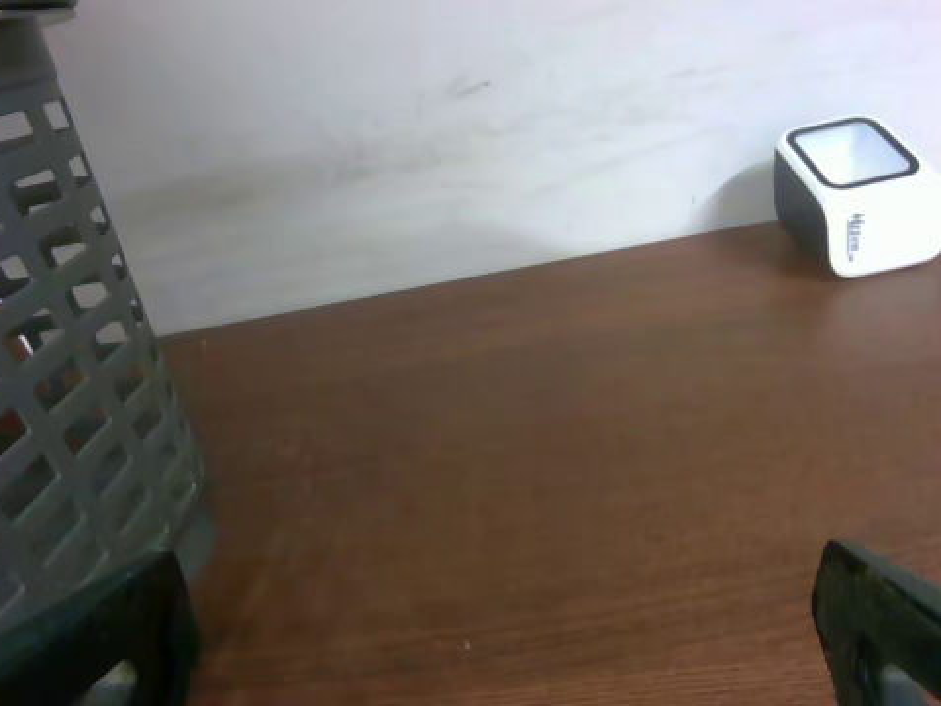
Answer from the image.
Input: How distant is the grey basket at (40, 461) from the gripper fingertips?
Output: 24.6 centimeters
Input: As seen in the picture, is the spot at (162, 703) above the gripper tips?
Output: no
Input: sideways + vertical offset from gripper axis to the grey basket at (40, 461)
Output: 18.8 centimeters left, then 7.9 centimeters down
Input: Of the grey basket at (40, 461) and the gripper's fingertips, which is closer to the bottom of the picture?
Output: the gripper's fingertips
